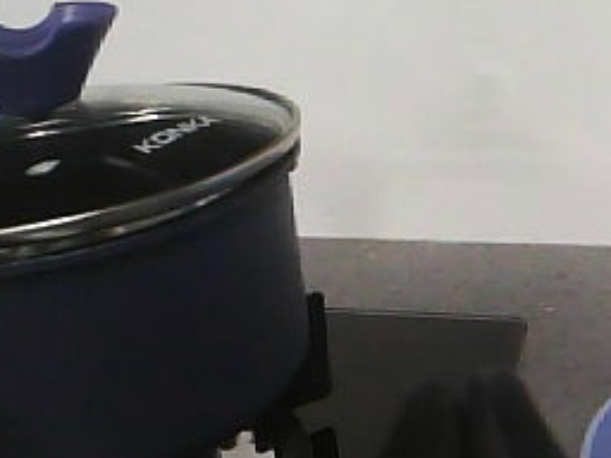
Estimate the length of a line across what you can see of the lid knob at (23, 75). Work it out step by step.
True size ≈ 3.0 cm
Edges: (18, 30), (29, 117)
Size in pixels = √((29 − 18)² + (117 − 30)²) = 88 px
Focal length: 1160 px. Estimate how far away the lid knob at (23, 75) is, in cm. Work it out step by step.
Distance = focal length × true size / size in pixels = 1160 × 3.0 / 88 = 39.5 cm
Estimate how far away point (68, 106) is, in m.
0.404
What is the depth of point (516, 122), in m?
0.661
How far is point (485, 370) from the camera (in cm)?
54.3
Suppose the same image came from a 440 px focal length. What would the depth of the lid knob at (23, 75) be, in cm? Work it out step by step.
Distance = focal length × true size / size in pixels = 440 × 3.0 / 88 = 15.0 cm
